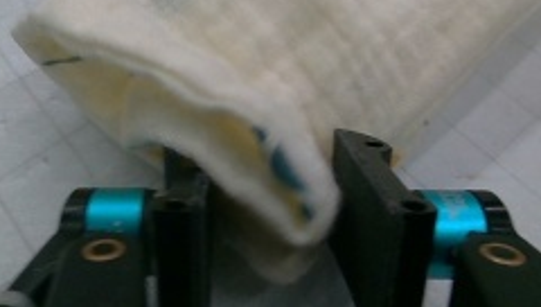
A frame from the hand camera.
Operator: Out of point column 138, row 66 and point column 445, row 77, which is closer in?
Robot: point column 138, row 66
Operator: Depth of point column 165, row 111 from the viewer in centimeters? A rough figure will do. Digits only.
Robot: 9
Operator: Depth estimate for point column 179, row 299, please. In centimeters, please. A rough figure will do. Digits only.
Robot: 7
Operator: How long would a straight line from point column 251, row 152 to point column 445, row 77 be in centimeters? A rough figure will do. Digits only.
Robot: 6
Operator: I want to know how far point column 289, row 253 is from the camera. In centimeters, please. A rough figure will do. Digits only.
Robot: 9
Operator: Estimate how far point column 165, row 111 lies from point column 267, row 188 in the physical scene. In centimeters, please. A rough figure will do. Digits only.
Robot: 2
